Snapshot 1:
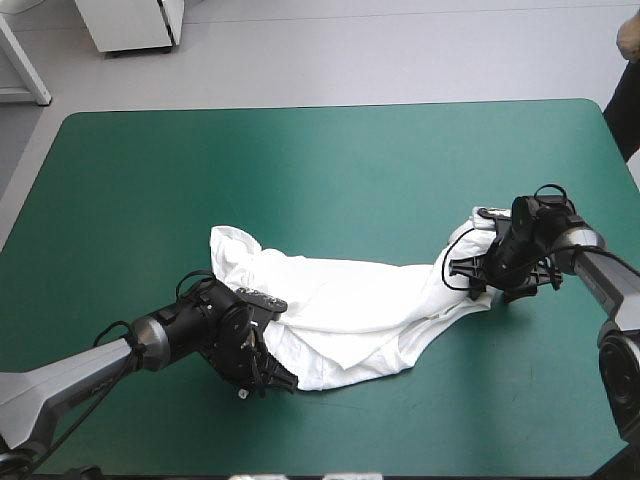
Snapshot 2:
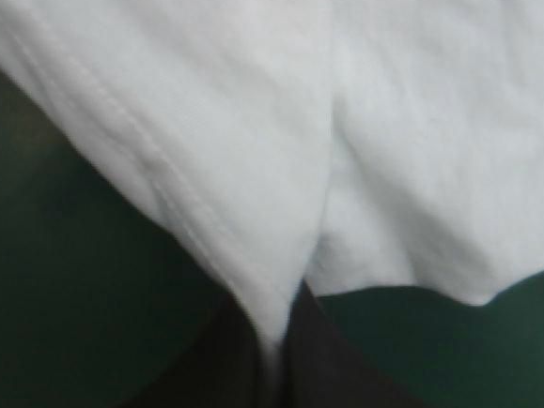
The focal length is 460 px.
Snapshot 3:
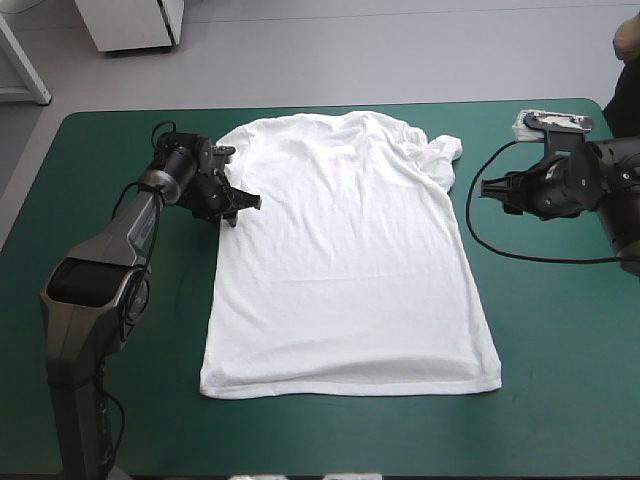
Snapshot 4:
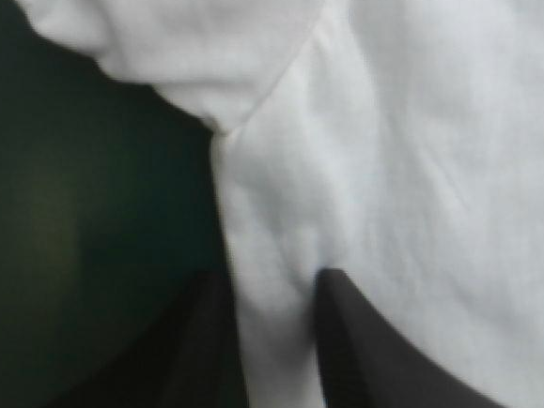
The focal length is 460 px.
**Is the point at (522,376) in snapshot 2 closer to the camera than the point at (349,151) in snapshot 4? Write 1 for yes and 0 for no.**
0

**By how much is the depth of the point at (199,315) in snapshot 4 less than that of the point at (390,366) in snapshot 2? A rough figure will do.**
0.04 m

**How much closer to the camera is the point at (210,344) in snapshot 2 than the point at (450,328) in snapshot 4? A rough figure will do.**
0.04 m

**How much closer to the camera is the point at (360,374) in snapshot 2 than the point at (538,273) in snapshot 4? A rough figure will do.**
0.05 m

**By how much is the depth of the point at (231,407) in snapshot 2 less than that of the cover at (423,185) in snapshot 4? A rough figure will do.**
0.05 m

